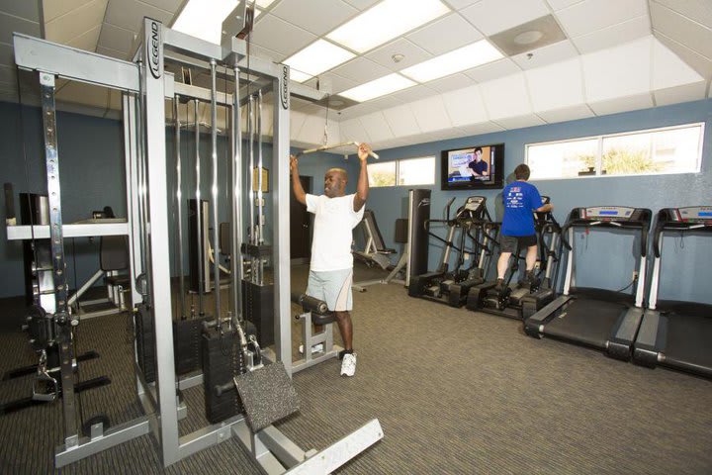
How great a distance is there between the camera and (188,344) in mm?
2055

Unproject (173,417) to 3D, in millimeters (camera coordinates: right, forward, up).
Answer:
(-926, 1654, -911)

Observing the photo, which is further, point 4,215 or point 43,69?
point 4,215

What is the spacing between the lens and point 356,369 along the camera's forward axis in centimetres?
271

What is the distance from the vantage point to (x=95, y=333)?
3.44m

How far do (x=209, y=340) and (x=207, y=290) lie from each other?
3699mm

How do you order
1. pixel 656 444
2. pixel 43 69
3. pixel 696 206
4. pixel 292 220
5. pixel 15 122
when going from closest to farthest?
pixel 43 69, pixel 656 444, pixel 696 206, pixel 15 122, pixel 292 220

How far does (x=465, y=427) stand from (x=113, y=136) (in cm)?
636

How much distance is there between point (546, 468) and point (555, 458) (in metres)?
0.11

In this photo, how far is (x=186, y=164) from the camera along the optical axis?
18.7 feet

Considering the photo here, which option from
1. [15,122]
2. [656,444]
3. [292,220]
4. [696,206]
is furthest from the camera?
[292,220]

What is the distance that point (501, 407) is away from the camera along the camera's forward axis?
2199mm

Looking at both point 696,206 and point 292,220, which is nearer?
point 696,206

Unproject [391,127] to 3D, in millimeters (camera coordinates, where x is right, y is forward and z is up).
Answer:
(657, 6098, 2062)

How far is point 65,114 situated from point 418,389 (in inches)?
248

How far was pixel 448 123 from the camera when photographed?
5.29m

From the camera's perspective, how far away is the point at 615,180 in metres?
4.35

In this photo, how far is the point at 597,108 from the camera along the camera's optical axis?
4.14 metres

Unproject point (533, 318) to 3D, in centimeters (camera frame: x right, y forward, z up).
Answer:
(185, 339, -84)

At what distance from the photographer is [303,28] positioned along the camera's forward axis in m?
3.40

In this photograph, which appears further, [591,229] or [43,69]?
[591,229]

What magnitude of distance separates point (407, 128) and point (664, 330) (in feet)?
14.5

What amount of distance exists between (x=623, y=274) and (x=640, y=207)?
908 mm
